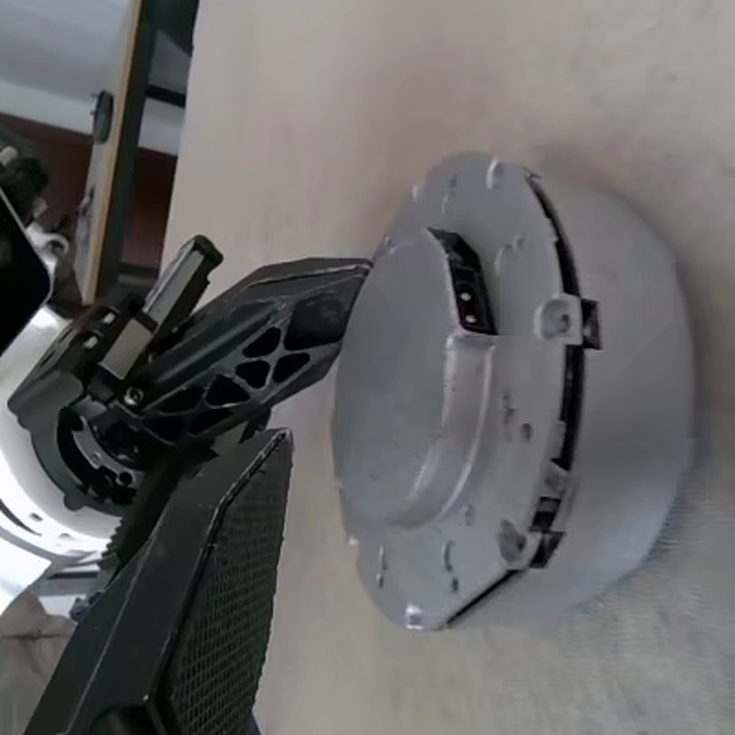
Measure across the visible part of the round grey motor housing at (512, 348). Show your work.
Physical size ~ 7.3 cm
Opposite edges: (512, 165), (512, 620)
Size in the image = 620 - 165 = 455 px
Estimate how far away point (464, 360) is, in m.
0.110
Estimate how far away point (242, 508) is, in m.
0.081
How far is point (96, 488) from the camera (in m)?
0.195
